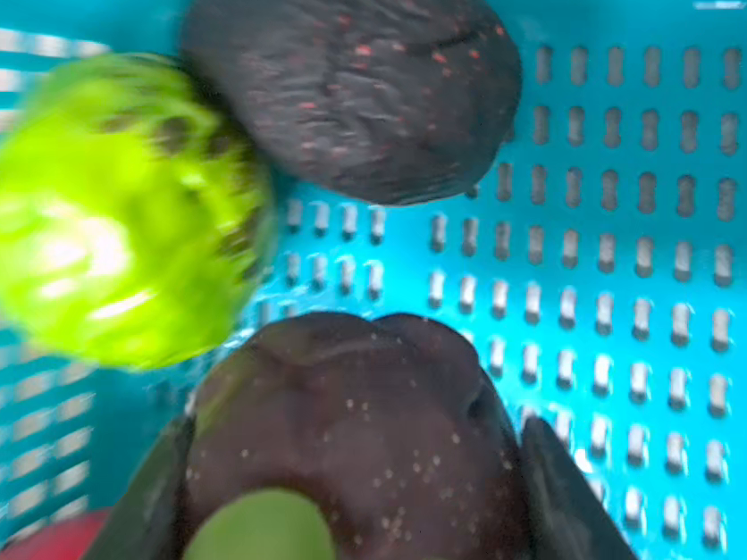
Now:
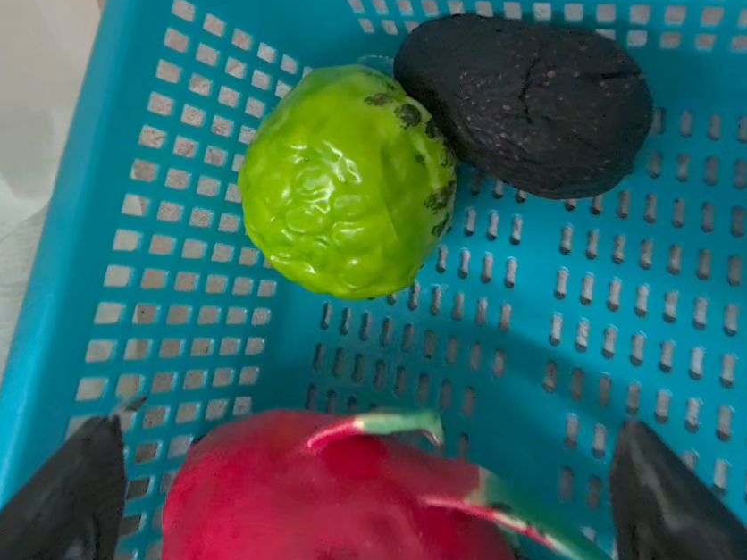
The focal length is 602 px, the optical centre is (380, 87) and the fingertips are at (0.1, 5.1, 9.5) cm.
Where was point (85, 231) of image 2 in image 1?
out of view
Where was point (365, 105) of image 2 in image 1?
[96, 136]
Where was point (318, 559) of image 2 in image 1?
out of view
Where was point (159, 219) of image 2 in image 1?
out of view
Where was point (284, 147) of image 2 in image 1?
out of view
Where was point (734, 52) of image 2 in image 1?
out of view
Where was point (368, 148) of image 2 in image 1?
[107, 201]
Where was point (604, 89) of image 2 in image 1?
[441, 65]
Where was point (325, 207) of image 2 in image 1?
[67, 289]
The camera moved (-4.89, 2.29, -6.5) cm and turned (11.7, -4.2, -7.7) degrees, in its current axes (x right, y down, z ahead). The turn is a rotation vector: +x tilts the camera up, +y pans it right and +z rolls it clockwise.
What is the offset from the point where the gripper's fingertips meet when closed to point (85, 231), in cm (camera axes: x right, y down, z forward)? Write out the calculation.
In image 1: out of view, so can't triangulate
Depth: about 18.3 cm
Right of the camera: about -9.0 cm
Down from the camera: about 4.1 cm
Offset = (right, down, depth) - fingertips = (-9.0, 4.1, 18.3) - (0.1, 5.1, 9.5) = (-9.1, -1.0, 8.8) cm
Between the fingers? no
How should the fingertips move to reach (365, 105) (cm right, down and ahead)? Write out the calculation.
In image 1: (96, 136)
Lens distortion: small
Corrected for the turn = (96, 136) rotated by (-11.7, 4.2, 7.7) degrees = (128, 223)
Shift in x = 128 - 365 = -237 px
Pixels from centre = 128 - 380 = -252 px
Depth = (focal length * move right - pixels from centre * move ahead) / shift = (602 * (-4.89) - (-252) * (-6.5)) / (-237) = (-2943.78 - 1638) / (-237) = -4581.78 / (-237) = 19.3 cm
Right of the camera = (x - centre x) * depth / focal length = (365 - 380) * 19.3 / 602 = -0.5 cm
Down from the camera = (y - centre y) * depth / focal length = (105 - 87) * 19.3 / 602 = 0.6 cm
Offset = (right, down, depth) - fingertips = (-0.5, 0.6, 19.3) - (0.1, 5.1, 9.5) = (-0.6, -4.5, 9.8) cm
Between the fingers? no
